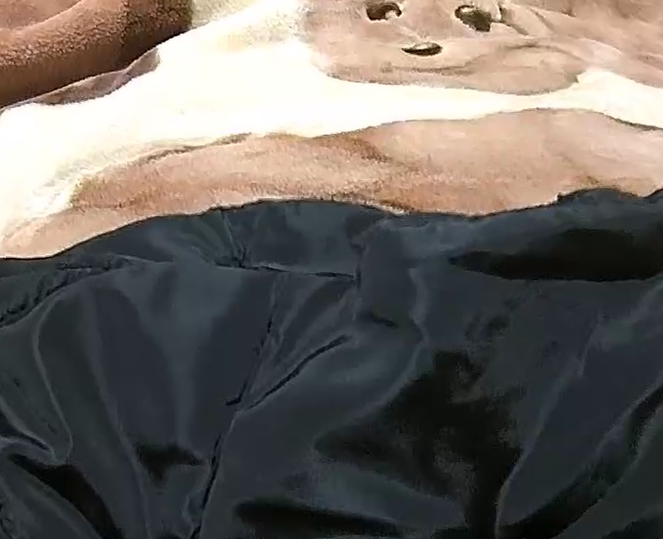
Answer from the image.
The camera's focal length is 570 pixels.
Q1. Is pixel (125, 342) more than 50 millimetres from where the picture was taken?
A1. Yes

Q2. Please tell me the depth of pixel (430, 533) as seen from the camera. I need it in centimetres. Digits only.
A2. 10.0

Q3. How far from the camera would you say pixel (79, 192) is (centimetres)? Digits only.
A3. 26.8

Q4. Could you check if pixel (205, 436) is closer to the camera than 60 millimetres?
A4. No

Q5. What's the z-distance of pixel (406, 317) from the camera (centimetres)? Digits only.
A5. 11.4

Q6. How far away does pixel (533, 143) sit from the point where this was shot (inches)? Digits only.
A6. 11.5

